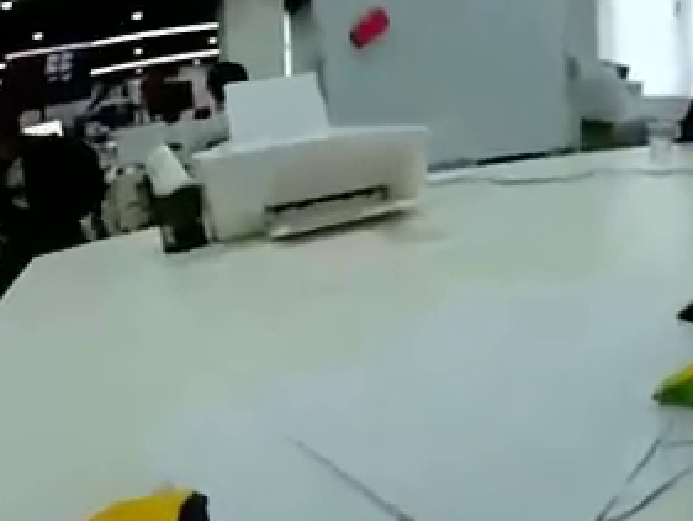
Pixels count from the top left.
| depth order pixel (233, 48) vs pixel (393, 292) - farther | Pixel (233, 48) |
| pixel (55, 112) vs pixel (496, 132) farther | Pixel (55, 112) |
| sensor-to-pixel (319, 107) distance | 1140 mm |
